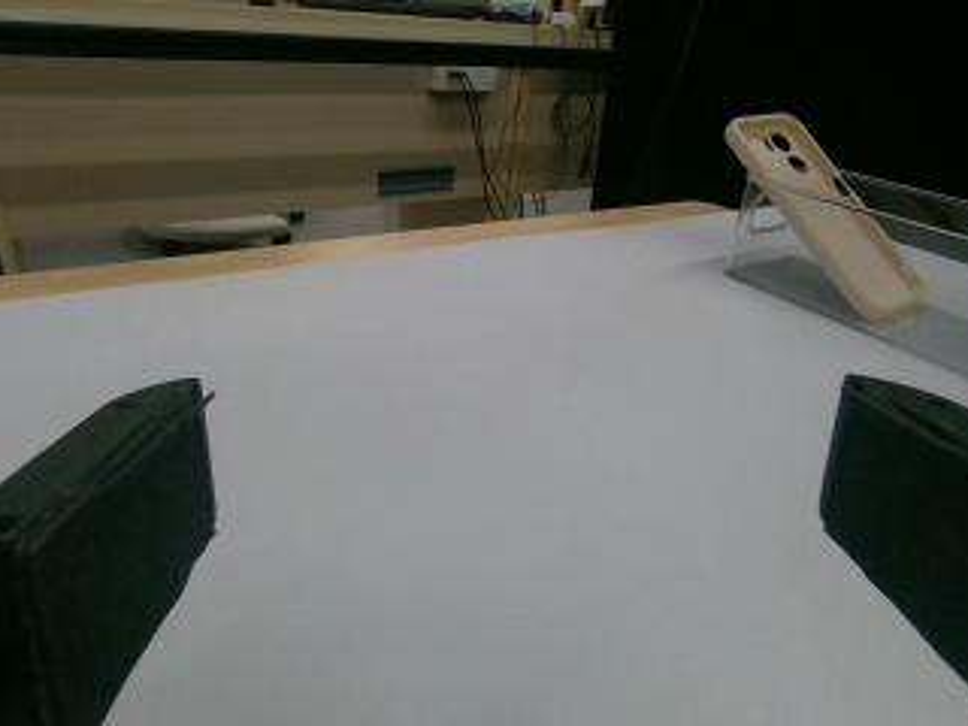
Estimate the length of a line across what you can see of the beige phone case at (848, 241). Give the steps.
Physical span ≈ 17.4 cm
Endpoints: (751, 115), (902, 312)
Apparent span = √((902 - 751)² + (312 - 115)²) = 248 px
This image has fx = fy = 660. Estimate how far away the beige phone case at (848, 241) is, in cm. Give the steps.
Distance = focal length × physical span / apparent span = 660 × 17.4 / 248 = 46.3 cm
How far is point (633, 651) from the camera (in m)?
0.192
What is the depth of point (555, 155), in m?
1.770
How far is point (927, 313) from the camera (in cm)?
43.9
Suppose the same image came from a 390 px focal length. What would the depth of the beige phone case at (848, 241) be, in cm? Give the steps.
Distance = focal length × physical span / apparent span = 390 × 17.4 / 248 = 27.4 cm
